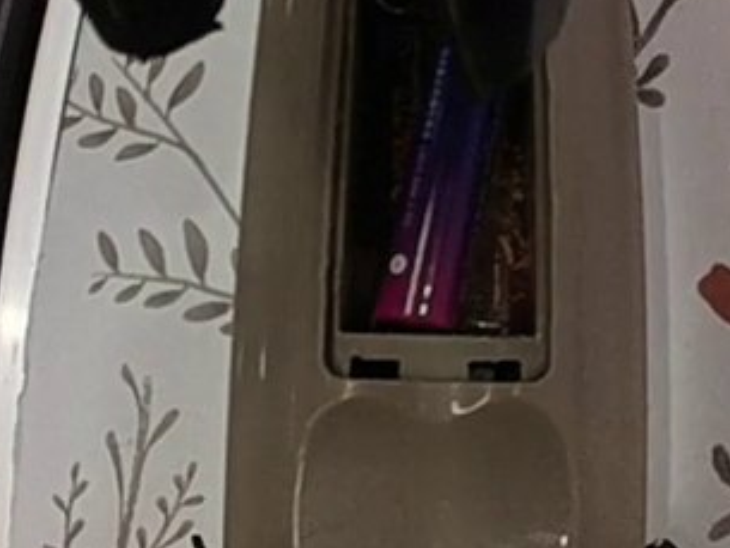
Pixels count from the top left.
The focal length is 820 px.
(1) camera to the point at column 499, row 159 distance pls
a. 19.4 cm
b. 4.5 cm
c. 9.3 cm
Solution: c
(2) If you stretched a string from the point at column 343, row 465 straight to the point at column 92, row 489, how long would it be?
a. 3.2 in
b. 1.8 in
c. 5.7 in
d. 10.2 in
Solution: b
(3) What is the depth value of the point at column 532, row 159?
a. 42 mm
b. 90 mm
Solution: b
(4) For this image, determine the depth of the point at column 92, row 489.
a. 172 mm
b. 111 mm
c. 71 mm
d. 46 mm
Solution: b
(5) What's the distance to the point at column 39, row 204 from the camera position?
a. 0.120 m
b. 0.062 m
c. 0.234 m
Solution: a
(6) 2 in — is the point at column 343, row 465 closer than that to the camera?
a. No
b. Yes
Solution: a
